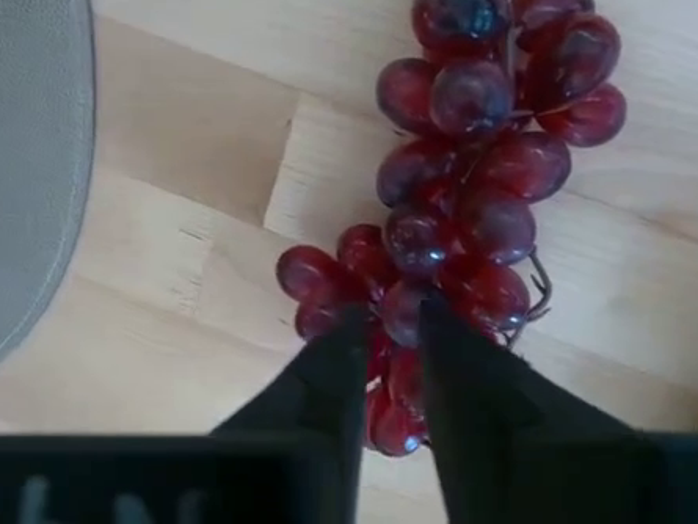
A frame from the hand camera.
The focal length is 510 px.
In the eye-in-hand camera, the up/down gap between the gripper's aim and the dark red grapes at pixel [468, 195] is 1in up.
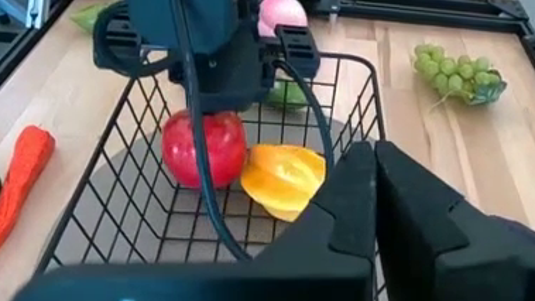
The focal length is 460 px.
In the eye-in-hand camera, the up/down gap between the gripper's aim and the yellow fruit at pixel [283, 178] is 7in down.
